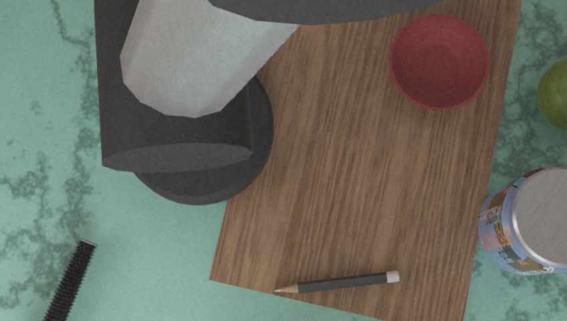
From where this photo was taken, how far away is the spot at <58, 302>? Roughly 663 mm.
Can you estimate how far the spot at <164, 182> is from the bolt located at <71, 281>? Around 115 mm, point to point.
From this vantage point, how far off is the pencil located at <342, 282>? It's about 676 mm away.
